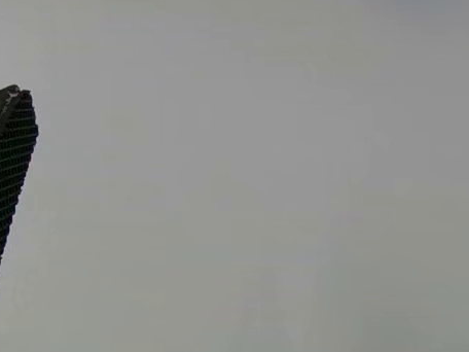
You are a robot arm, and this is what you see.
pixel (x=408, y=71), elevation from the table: 0 inches.
